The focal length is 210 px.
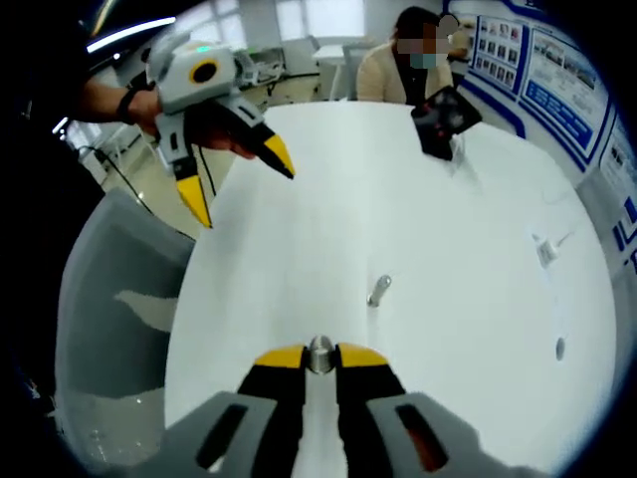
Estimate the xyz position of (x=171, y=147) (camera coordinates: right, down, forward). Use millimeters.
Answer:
(-131, -86, 133)

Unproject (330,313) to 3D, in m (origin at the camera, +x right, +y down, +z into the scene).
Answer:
(0.010, 0.070, 0.213)

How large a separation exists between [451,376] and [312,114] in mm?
591

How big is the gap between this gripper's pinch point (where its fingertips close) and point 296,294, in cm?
10.6

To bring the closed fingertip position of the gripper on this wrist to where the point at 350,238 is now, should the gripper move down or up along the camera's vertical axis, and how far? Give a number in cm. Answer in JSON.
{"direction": "up", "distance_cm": 7.2}

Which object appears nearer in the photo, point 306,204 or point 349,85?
point 306,204

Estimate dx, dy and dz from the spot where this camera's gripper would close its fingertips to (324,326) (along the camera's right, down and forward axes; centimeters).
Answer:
(0.0, 2.1, 8.1)

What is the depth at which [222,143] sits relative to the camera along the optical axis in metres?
0.192

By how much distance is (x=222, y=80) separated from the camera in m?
0.133

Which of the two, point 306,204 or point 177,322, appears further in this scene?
point 306,204

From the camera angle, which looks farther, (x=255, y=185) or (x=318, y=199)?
(x=255, y=185)

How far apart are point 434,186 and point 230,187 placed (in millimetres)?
345

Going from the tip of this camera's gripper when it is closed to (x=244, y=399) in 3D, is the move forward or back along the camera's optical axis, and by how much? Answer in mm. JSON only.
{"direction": "back", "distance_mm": 74}

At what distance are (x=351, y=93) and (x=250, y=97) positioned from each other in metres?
2.857

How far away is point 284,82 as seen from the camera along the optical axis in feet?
9.878

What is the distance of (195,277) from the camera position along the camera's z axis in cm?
24.5

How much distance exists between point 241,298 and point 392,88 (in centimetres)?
83.9

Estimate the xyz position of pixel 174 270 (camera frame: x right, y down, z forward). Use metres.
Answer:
(-0.222, 0.036, 0.258)

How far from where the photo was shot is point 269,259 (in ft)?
0.825

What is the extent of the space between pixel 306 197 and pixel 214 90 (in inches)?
7.74

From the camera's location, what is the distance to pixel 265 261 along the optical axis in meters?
0.251

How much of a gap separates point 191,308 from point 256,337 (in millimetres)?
99

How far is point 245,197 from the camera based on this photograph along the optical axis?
0.311 metres

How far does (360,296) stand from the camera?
0.220 m

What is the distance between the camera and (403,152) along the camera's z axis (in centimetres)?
34.8

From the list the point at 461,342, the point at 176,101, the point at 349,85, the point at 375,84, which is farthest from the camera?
the point at 349,85

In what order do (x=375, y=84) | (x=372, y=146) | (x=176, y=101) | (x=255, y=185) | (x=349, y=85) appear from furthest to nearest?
(x=349, y=85)
(x=375, y=84)
(x=372, y=146)
(x=255, y=185)
(x=176, y=101)
